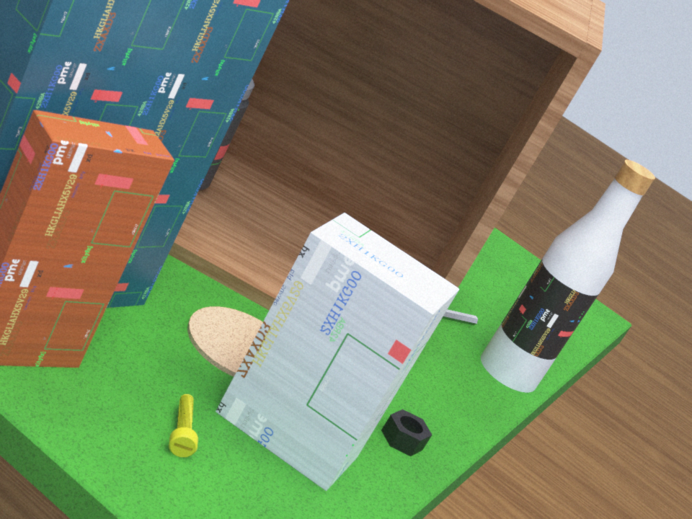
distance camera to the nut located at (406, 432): 95.2 centimeters.
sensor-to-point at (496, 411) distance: 108.4 centimeters.
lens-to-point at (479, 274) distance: 132.5 centimeters.
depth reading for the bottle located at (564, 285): 108.9 centimeters.
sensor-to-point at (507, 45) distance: 113.4 centimeters.
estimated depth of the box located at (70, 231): 77.8 centimeters.
